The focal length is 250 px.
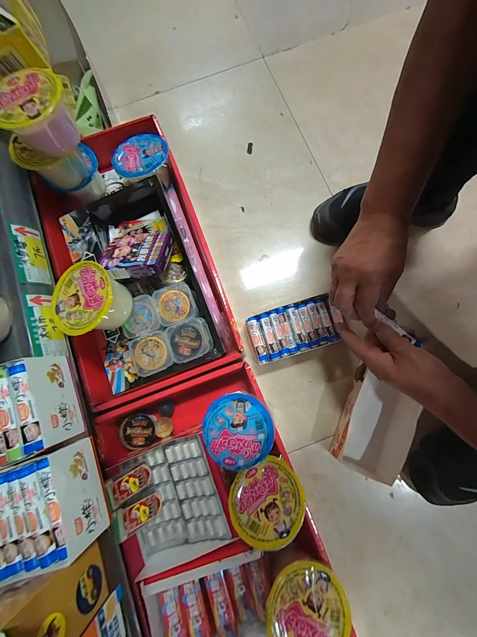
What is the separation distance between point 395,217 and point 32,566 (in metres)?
0.46

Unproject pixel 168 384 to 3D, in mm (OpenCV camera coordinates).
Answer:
(-99, 92, 348)

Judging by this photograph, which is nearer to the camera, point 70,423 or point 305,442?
point 70,423

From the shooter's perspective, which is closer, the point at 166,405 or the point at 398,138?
the point at 398,138

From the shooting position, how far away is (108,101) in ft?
1.83

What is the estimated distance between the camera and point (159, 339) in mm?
355

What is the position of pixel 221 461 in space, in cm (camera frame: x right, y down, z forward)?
(-2.1, 18.0, 31.2)

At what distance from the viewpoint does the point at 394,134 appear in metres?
0.26

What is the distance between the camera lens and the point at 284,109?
1.799 feet

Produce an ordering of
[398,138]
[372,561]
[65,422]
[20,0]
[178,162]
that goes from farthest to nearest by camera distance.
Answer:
[178,162]
[372,561]
[20,0]
[398,138]
[65,422]

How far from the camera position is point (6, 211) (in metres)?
0.33

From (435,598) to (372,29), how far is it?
1.13 metres

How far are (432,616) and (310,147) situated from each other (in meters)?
0.85

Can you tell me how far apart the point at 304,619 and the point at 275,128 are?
2.616ft

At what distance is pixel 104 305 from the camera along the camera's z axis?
0.29m

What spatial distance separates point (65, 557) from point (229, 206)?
1.751ft

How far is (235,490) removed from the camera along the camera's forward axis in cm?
30.7

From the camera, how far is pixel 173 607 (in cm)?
30.5

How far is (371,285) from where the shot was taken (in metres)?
0.27

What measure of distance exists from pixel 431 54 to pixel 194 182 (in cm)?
40.2

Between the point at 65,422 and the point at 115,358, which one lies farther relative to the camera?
the point at 115,358

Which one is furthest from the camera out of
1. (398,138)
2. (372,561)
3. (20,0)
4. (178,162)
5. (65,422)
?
(178,162)

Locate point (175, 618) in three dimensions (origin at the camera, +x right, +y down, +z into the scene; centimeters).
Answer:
(-7.7, 36.8, 30.3)
